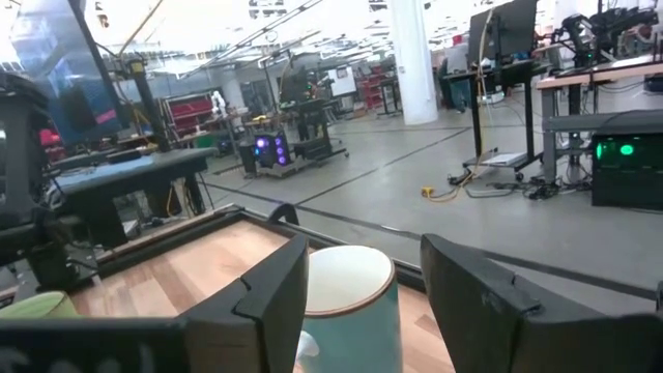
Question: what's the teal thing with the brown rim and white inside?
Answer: Mug

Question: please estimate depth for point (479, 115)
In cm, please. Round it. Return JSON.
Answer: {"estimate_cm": 319}

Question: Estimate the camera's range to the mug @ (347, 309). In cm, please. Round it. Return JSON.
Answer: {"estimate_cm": 22}

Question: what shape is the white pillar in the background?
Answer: Tall round cylinder

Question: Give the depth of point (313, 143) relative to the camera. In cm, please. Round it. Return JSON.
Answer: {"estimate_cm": 491}

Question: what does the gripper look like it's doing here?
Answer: It looks like it's lining up to grasp an object on the wooden tabletop.

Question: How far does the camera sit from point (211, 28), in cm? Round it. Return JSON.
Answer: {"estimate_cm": 502}

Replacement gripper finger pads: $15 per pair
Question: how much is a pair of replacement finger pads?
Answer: A pair of replacement finger pads costs $15.

